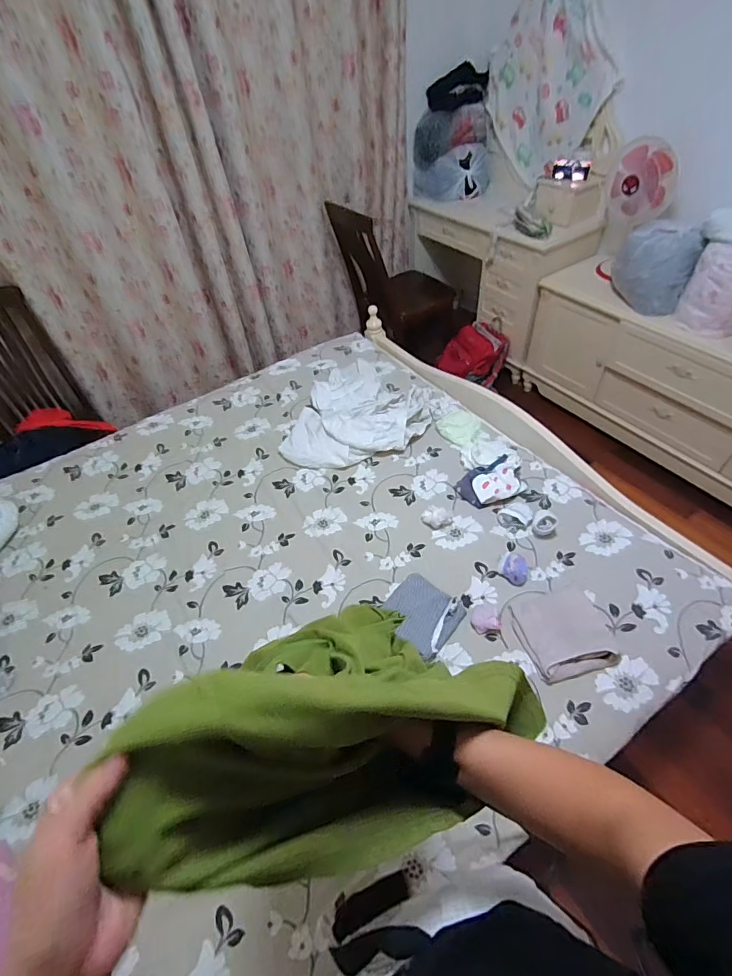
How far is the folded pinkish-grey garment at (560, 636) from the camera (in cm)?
109.9
